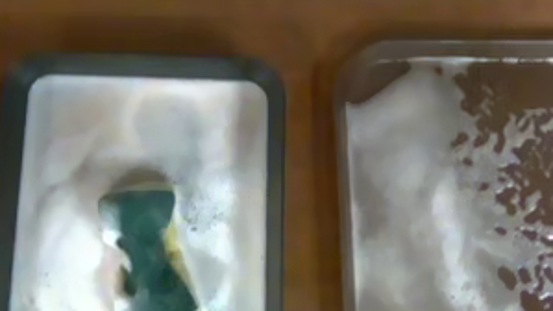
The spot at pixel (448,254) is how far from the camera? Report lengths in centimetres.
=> Roughly 44.0 cm.
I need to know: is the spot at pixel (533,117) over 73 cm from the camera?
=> No
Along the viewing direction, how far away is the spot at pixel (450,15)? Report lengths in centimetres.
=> About 46.9 cm.
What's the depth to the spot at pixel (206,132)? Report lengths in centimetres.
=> About 43.2 cm.
